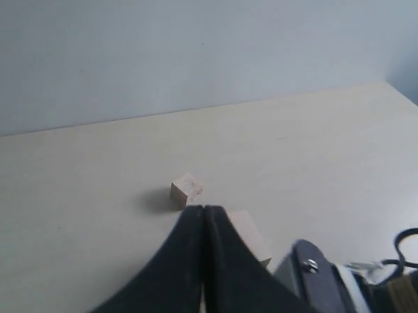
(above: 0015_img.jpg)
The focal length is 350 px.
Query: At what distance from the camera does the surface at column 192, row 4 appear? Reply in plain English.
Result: The depth of the surface at column 192, row 4 is 60.9 centimetres.
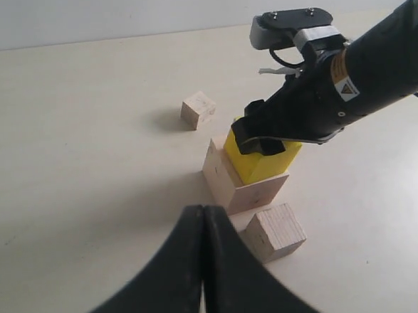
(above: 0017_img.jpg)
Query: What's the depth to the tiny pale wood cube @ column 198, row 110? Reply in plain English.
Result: As far as I can tell, the tiny pale wood cube @ column 198, row 110 is 54.3 centimetres from the camera.
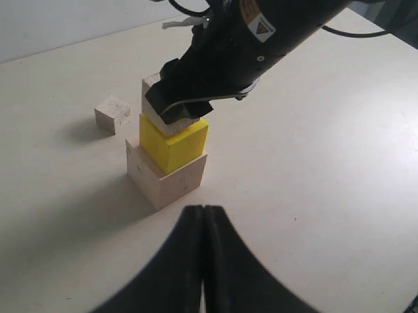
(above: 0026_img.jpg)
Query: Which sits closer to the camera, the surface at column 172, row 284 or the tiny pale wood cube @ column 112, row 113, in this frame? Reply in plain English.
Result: Comparing the surface at column 172, row 284 and the tiny pale wood cube @ column 112, row 113, the smaller distance from the camera belongs to the surface at column 172, row 284.
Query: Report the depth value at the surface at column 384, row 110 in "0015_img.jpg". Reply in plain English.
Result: The surface at column 384, row 110 in "0015_img.jpg" is at a depth of 94.3 centimetres.
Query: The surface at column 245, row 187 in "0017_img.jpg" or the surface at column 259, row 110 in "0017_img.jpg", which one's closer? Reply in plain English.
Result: Comparing how far the surface at column 259, row 110 in "0017_img.jpg" and the surface at column 245, row 187 in "0017_img.jpg" are from the camera, the nearer is the surface at column 259, row 110 in "0017_img.jpg".
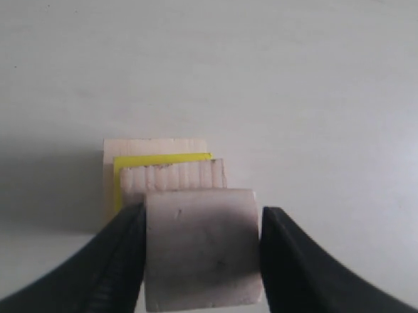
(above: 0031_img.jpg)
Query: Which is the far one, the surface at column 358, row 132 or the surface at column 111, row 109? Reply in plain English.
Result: Comparing how far the surface at column 358, row 132 and the surface at column 111, row 109 are from the camera, the farther is the surface at column 358, row 132.
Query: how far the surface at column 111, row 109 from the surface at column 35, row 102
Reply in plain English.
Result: A straight line from the surface at column 111, row 109 to the surface at column 35, row 102 would be 6.8 centimetres long.
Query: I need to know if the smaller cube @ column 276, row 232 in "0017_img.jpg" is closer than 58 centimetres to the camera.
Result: Yes.
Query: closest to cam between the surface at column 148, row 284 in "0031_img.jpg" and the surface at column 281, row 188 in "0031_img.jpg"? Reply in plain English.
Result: Weighing the surface at column 148, row 284 in "0031_img.jpg" against the surface at column 281, row 188 in "0031_img.jpg" for camera distance, the nearer is the surface at column 148, row 284 in "0031_img.jpg".
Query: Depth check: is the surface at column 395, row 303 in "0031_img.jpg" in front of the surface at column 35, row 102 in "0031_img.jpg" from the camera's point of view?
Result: Yes.
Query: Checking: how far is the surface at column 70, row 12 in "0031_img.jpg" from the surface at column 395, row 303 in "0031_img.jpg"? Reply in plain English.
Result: The vector from the surface at column 70, row 12 in "0031_img.jpg" to the surface at column 395, row 303 in "0031_img.jpg" has a length of 37.1 centimetres.
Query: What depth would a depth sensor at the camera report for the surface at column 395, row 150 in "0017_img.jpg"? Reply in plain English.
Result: Along the camera's viewing axis, the surface at column 395, row 150 in "0017_img.jpg" is 61.8 centimetres out.
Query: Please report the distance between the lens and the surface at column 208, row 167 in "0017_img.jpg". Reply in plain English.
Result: As far as I can tell, the surface at column 208, row 167 in "0017_img.jpg" is 49.6 centimetres from the camera.
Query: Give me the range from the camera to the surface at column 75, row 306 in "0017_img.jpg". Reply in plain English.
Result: Seen from the camera, the surface at column 75, row 306 in "0017_img.jpg" lies at a depth of 39.4 centimetres.
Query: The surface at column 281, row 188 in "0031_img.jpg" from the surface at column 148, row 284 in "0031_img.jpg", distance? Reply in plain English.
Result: A straight line from the surface at column 281, row 188 in "0031_img.jpg" to the surface at column 148, row 284 in "0031_img.jpg" would be 31.9 centimetres long.
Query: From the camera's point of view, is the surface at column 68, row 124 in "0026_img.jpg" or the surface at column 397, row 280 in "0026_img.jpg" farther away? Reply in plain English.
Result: Of the two, the surface at column 397, row 280 in "0026_img.jpg" and the surface at column 68, row 124 in "0026_img.jpg", the farther is the surface at column 68, row 124 in "0026_img.jpg".
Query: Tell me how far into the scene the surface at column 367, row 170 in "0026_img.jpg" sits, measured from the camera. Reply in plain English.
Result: As far as I can tell, the surface at column 367, row 170 in "0026_img.jpg" is 59.4 centimetres from the camera.
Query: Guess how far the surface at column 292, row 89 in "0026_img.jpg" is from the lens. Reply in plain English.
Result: From where the picture was taken, the surface at column 292, row 89 in "0026_img.jpg" is about 70.3 centimetres away.
